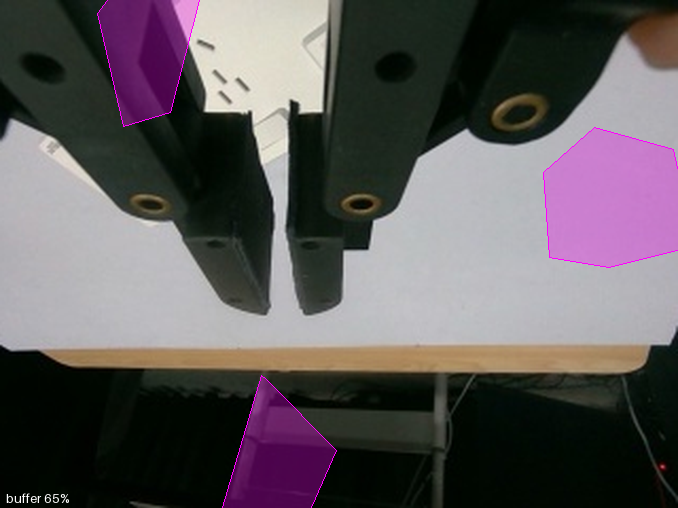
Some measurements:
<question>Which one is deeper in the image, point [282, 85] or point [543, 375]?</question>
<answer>Point [543, 375]</answer>
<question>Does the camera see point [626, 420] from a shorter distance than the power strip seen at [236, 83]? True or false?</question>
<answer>False</answer>
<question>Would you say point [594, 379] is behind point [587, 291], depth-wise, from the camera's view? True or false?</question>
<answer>True</answer>
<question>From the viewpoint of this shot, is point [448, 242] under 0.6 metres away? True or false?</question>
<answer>True</answer>
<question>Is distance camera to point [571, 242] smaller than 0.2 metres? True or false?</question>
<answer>False</answer>
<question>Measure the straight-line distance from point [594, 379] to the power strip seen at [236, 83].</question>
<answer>2.109 metres</answer>
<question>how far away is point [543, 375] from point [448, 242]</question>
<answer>1.926 metres</answer>
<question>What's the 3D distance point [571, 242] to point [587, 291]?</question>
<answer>0.062 metres</answer>
